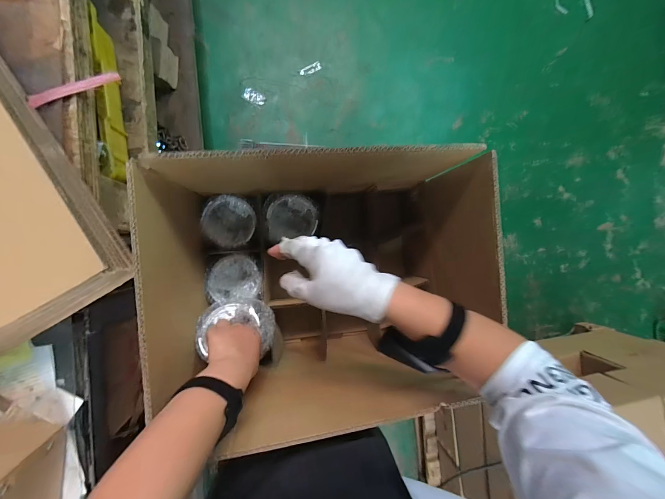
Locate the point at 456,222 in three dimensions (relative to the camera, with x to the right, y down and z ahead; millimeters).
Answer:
(212, -46, 487)

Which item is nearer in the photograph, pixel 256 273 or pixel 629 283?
pixel 256 273

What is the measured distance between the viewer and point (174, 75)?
91.9cm

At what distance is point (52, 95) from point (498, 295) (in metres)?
0.67

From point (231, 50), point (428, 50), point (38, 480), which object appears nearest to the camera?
point (38, 480)

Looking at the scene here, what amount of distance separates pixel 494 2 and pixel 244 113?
121.0cm

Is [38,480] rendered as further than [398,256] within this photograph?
No

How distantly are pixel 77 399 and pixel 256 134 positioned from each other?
103.0 cm

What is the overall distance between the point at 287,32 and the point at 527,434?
144.5cm

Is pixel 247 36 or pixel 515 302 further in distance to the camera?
pixel 515 302

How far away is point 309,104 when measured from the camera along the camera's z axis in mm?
1221

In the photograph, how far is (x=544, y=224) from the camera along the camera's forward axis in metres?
1.40

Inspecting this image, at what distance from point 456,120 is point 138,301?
1.45 meters

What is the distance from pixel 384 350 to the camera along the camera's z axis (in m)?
0.36

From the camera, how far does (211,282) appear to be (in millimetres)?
543

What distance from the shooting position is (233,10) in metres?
1.20

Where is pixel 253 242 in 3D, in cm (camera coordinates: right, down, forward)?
(-15.1, -1.2, 54.5)

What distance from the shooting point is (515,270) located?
130.8 cm

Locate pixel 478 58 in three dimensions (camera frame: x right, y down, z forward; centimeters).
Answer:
(65.9, -86.1, 128.8)

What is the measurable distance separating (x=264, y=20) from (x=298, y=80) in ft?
0.90

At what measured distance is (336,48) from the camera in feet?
4.13

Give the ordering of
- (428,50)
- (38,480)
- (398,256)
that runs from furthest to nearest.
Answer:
(428,50) > (398,256) > (38,480)

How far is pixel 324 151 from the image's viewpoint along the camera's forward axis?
0.36m
